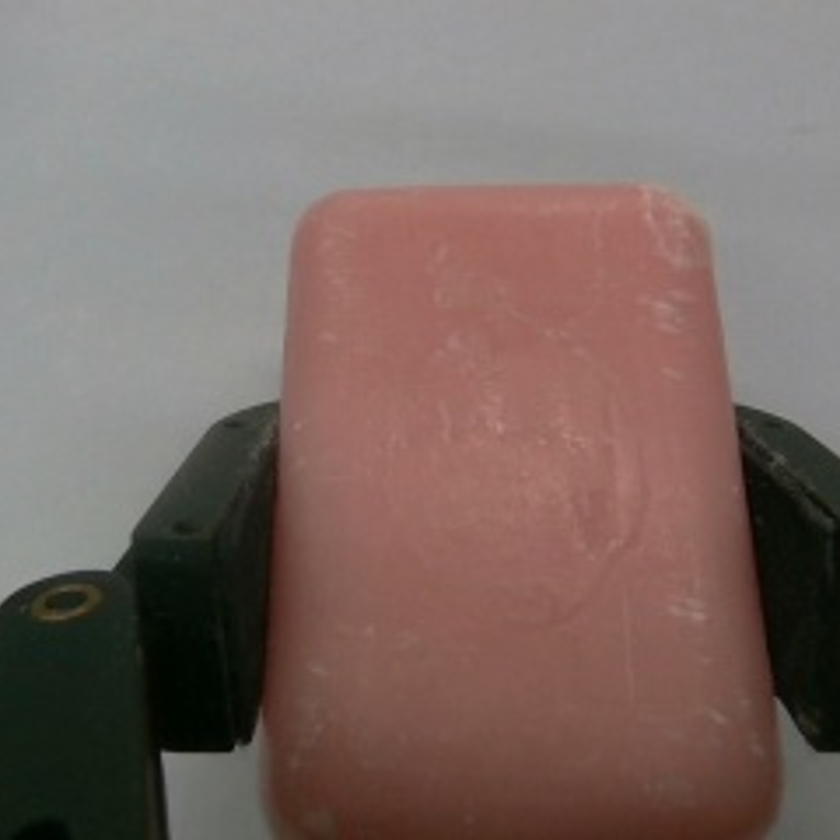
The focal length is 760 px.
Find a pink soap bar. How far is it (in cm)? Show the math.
Pixel: (523, 684)
Edge pixels: (278, 512), (743, 512)
Apparent size = 743 - 278 = 465 px
Real size ≈ 4.8 cm
Distance from the camera = focal length * real size / apparent size = 760 * 4.8 / 465 = 7.8 cm
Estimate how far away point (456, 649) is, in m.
0.073
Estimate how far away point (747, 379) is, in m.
0.129
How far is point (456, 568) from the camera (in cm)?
7.5
